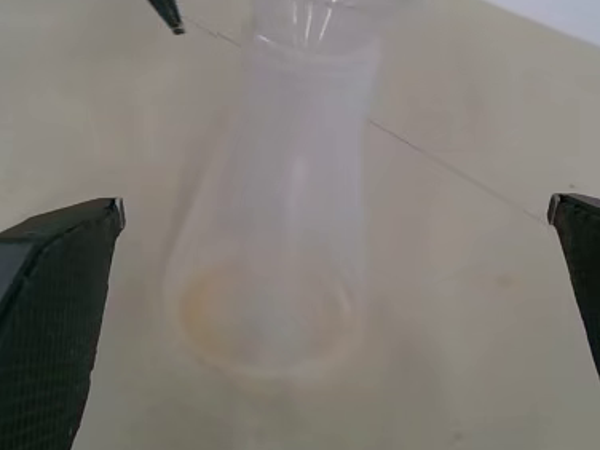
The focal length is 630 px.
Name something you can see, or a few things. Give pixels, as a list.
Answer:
- bottle [280, 230]

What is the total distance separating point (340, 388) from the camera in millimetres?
217

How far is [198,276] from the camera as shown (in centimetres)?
24.2

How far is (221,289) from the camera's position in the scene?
0.783 feet

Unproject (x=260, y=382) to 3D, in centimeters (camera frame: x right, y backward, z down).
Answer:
(-1.3, -21.4, 5.2)

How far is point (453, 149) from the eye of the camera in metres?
0.372

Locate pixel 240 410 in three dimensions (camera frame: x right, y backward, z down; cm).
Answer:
(-1.9, -20.5, 5.9)

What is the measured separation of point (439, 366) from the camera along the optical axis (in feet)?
0.750

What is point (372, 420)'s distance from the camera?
0.209m

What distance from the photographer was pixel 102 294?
0.308ft

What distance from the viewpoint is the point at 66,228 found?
8.0 cm
